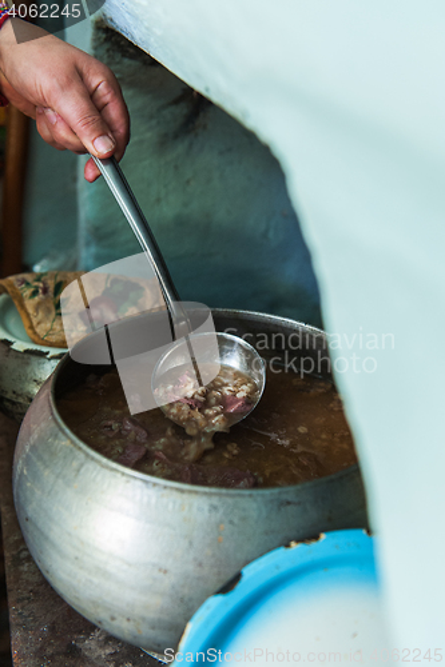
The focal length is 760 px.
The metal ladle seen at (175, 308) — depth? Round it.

About 30in.

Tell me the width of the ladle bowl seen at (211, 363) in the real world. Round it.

About 4in.

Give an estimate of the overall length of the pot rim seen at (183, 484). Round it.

About 9in.

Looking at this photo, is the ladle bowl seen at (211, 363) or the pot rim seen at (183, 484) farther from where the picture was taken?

The ladle bowl.

